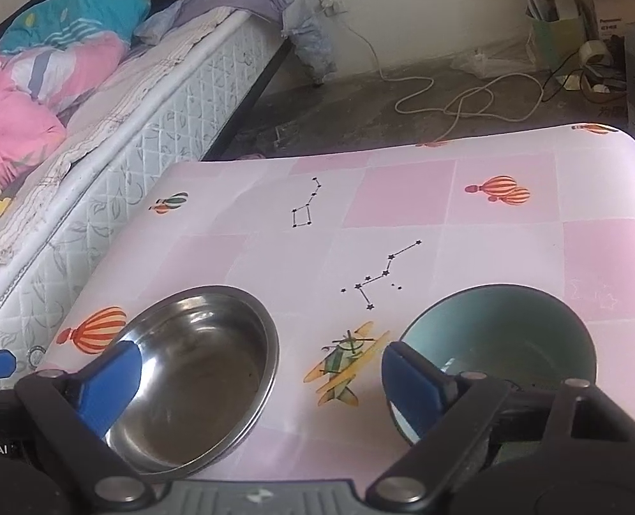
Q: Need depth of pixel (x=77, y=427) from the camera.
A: 6.8 centimetres
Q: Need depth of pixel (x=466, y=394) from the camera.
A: 8.7 centimetres
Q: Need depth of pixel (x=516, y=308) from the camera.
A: 26.3 centimetres
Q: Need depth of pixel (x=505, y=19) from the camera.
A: 146.1 centimetres
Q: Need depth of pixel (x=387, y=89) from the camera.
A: 163.9 centimetres
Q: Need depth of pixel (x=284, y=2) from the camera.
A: 132.8 centimetres
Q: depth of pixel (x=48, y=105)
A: 101.7 centimetres
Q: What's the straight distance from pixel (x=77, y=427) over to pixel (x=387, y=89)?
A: 171.9 centimetres
